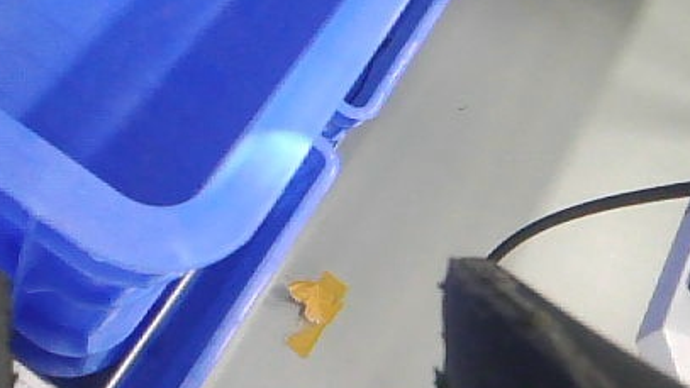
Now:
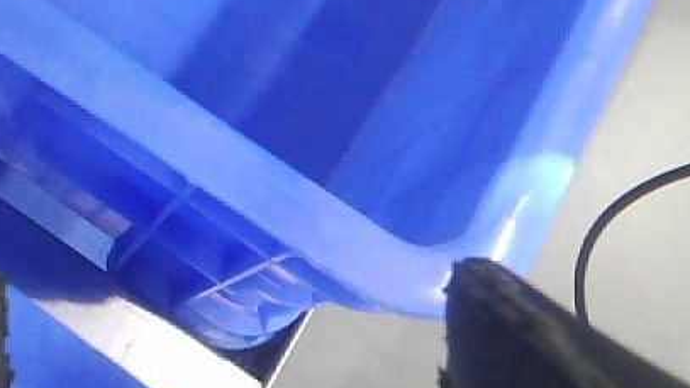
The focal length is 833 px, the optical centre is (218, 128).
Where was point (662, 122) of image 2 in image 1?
[597, 225]
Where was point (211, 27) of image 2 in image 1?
[72, 68]
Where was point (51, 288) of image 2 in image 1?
out of view
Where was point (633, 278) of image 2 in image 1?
hidden
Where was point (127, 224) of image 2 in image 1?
out of view
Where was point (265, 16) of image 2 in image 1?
[128, 60]
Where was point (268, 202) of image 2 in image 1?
[3, 160]
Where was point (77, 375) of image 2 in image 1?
out of view
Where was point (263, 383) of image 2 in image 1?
out of view
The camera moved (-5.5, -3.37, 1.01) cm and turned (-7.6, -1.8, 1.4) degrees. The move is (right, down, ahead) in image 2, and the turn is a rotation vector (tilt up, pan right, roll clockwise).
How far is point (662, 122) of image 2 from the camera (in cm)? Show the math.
Match in image 1: (597, 225)
Lens distortion: small
Without the rotation = (597, 225) rotated by (7.6, 1.8, -1.4) degrees = (628, 105)
Disparity in x = 628 - 662 = -34 px
Pixels from centre = 628 - 218 = 410 px
Depth = (focal length × move right - pixels from centre × move ahead) / disparity = (833 × (-5.5) - 410 × 1.01) / (-34) = (-4581.5 - 414.1) / (-34) = -4995.6 / (-34) = 146.9 cm
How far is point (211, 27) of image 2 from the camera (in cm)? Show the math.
Match in image 1: (72, 68)
Lens distortion: small
Without the rotation = (72, 68) rotated by (7.6, 1.8, -1.4) degrees = (94, -41)
Disparity in x = 94 - 211 = -117 px
Pixels from centre = 94 - 218 = -124 px
Depth = (focal length × move right - pixels from centre × move ahead) / disparity = (833 × (-5.5) - (-124) × 1.01) / (-117) = (-4581.5 - (-125.24)) / (-117) = -4456.26 / (-117) = 38.1 cm
